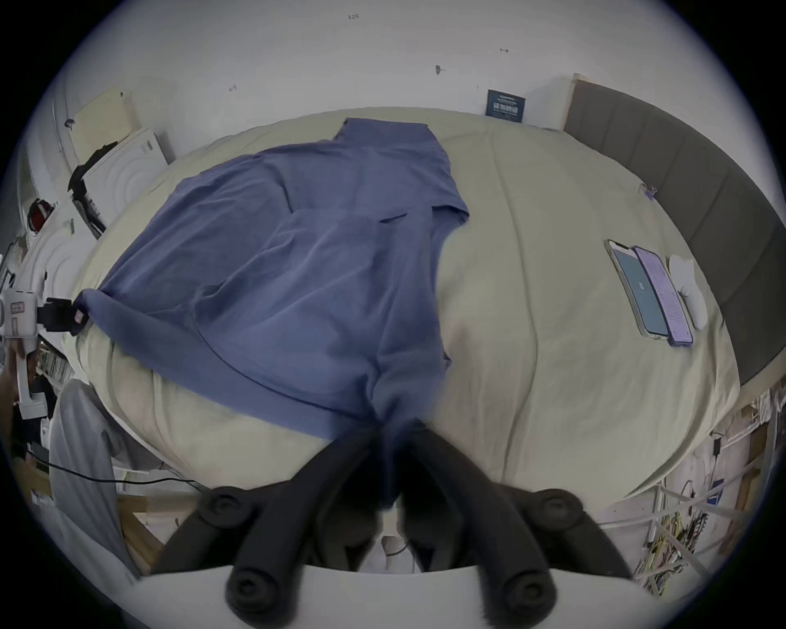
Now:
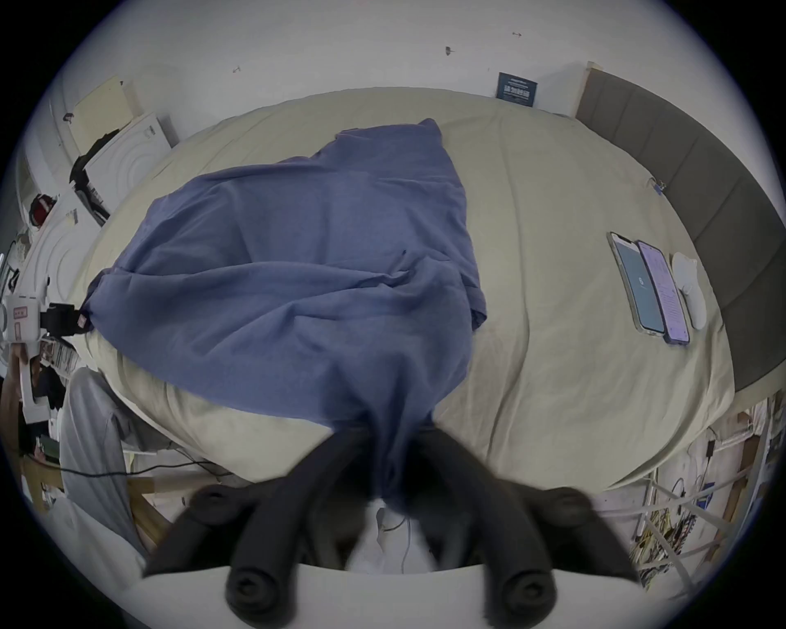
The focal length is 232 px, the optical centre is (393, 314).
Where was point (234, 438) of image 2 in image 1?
[227, 465]
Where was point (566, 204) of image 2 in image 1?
[563, 215]
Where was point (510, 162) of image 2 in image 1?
[505, 176]
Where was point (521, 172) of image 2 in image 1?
[517, 185]
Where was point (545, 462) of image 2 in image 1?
[562, 477]
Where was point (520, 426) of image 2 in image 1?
[534, 443]
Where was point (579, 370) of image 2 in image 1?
[590, 380]
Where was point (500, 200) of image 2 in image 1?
[498, 213]
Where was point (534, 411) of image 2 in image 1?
[548, 426]
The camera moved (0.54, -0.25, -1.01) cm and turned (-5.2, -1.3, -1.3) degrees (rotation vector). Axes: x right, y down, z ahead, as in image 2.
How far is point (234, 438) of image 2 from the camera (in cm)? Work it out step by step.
Match in image 1: (227, 465)
Lens distortion: too large to triangulate
Estimated depth ≈ 13.1 cm
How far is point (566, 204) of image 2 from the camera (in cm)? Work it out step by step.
Match in image 1: (563, 215)
Lens distortion: too large to triangulate
Estimated depth ≈ 23.3 cm
